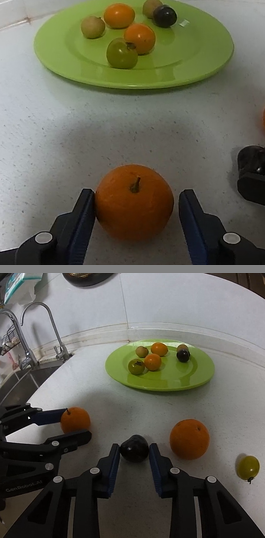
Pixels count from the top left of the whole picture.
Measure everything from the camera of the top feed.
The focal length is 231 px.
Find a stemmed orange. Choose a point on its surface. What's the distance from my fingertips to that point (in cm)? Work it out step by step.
Where the fingertips would meet: pixel (136, 196), depth: about 13.1 cm
Stemmed orange: pixel (134, 207), depth: about 9.8 cm
Forward = object depth - fingertip depth = 9.8 - 13.1 = -3.3 cm
Right of the fingertips: about -0.1 cm
Down from the fingertips: about -0.4 cm
Total distance = sqrt(forward^2 + right^2 + down^2) = sqrt((-3.3)^2 + (-0.1)^2 + (-0.4)^2) = 3.3 cm
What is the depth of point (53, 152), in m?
0.153
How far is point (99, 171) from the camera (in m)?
0.146
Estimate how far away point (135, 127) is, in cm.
16.9
